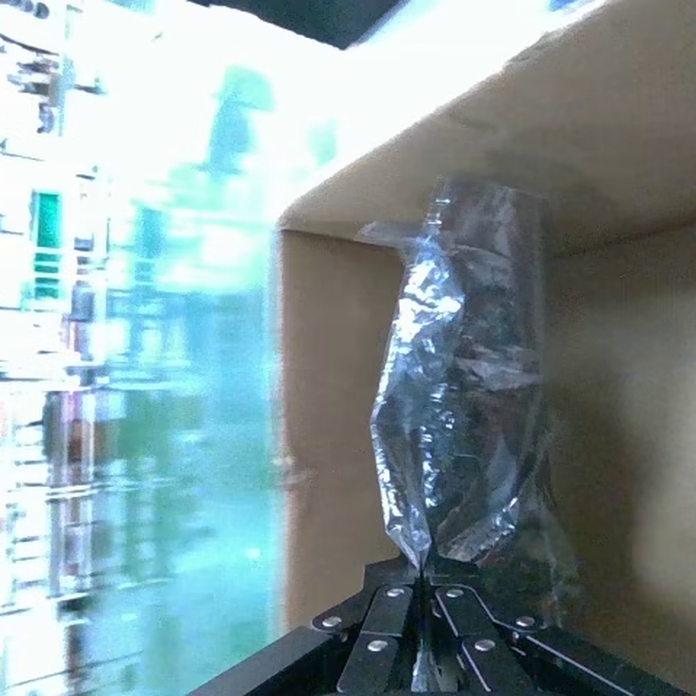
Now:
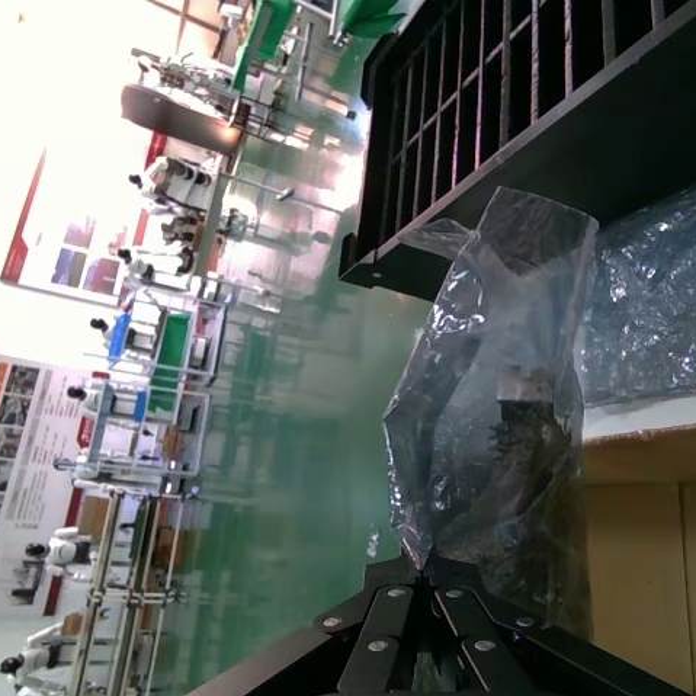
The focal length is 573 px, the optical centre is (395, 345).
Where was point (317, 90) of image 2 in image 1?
out of view
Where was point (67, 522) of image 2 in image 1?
out of view
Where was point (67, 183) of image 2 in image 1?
out of view
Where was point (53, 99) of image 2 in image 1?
out of view
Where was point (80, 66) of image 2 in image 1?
out of view
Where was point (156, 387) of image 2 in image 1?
[38, 274]
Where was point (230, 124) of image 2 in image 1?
out of view
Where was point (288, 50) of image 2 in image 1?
out of view
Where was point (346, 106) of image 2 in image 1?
out of view
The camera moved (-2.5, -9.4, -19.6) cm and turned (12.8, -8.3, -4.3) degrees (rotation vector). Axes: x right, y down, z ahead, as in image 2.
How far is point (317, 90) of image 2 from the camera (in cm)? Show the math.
Same point in image 1: out of view, so can't triangulate
Estimated depth ≈ 536.7 cm
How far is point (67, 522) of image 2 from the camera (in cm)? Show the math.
Same point in image 1: out of view, so can't triangulate
Estimated depth ≈ 664.1 cm
